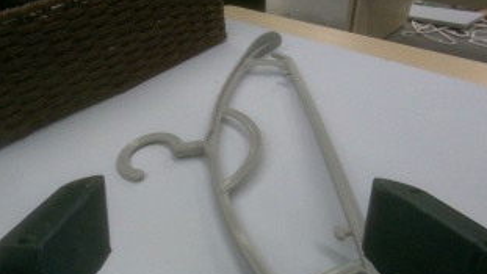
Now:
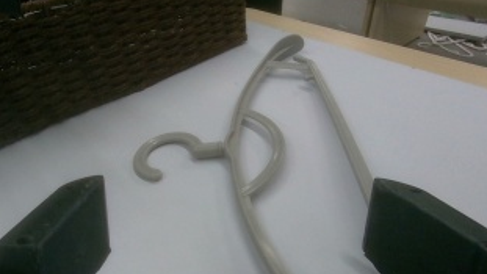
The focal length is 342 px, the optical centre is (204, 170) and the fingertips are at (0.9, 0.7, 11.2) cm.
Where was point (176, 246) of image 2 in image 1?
[158, 244]
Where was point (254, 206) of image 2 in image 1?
[232, 201]
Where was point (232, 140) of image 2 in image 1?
[211, 138]
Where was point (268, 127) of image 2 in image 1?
[246, 124]
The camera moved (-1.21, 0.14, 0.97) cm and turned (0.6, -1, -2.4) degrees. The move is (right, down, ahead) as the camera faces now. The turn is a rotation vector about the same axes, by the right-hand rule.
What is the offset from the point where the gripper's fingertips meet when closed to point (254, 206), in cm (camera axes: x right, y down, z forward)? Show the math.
Same point in image 1: (232, 201)
Lens distortion: small, but the shift is too small to rely on once the turn is undone
Estimated depth ≈ 25.7 cm
Right of the camera = (x − centre x) × depth ÷ focal length = (254 − 204) × 25.7 ÷ 342 = 3.8 cm
Down from the camera = (y − centre y) × depth ÷ focal length = (206 − 170) × 25.7 ÷ 342 = 2.7 cm
Offset = (right, down, depth) − fingertips = (3.8, 2.7, 25.7) − (0.9, 0.7, 11.2) = (2.9, 2.0, 14.5) cm
Between the fingers? no
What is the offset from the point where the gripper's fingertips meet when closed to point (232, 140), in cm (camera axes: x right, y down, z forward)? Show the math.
Same point in image 1: (211, 138)
Lens distortion: small
Without the rotation = (211, 138) rotated by (-0.6, 1, 2.4) degrees = (218, 142)
Disparity in x = 218 − 232 = -14 px
Pixels from centre = 218 − 204 = 14 px
Depth = (focal length × move right − pixels from centre × move ahead) ÷ disparity = (342 × (-1.21) − 14 × 0.97) ÷ (-14) = (-413.82 − 13.58) ÷ (-14) = -427.4 ÷ (-14) = 30.5 cm
Right of the camera = (x − centre x) × depth ÷ focal length = (232 − 204) × 30.5 ÷ 342 = 2.5 cm
Down from the camera = (y − centre y) × depth ÷ focal length = (140 − 170) × 30.5 ÷ 342 = -2.7 cm
Offset = (right, down, depth) − fingertips = (2.5, -2.7, 30.5) − (0.9, 0.7, 11.2) = (1.6, -3.4, 19.3) cm
Between the fingers? no
